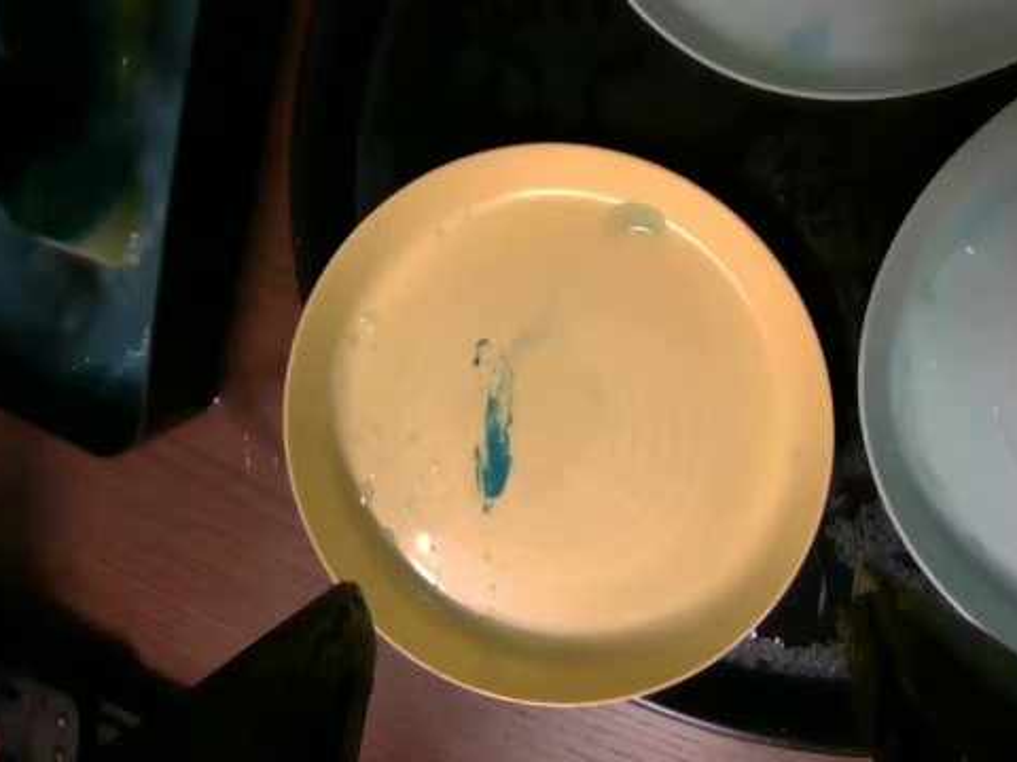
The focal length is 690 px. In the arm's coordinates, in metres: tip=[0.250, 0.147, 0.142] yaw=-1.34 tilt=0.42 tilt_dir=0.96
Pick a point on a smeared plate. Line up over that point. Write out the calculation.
Smeared plate: at (562, 403)
Going straight down, the gripper lands at: (714, 436)
Offset right in the image ~ -0.053 m
Offset up in the image ~ 0.009 m
Image right, in the arm's axes = (cos(yaw), sin(yaw)) = (cos(-1.34), sin(-1.34)) = (0.229, -0.973)
Image up, in the arm's axes = (-sin(yaw), cos(yaw)) = (0.973, 0.229)
Move = offset right * image right + offset up * image up = -0.053 * (0.229, -0.973) + 0.009 * (0.973, 0.229) = (-0.003, 0.054) m
Goal = tip + move = (0.250, 0.147) + (-0.003, 0.054) = (0.247, 0.201) m
Distance to move = sqrt((-0.003)**2 + 0.054**2) = 0.054 m
Already lined up (within 0.02 m)? 0.054 >= 0.02, so no
